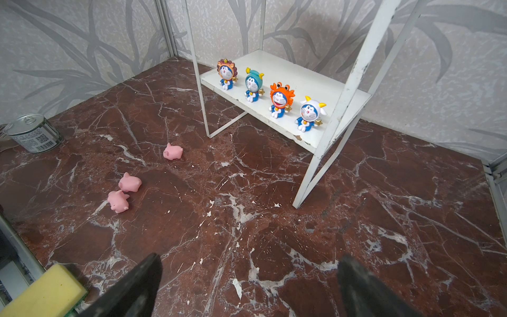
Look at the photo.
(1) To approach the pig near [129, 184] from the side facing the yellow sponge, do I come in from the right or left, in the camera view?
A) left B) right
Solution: A
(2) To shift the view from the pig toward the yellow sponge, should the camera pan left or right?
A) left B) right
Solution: A
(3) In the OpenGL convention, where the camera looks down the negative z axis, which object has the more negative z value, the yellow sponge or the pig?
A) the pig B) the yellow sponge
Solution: A
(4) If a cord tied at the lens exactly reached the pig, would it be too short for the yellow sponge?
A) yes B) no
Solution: B
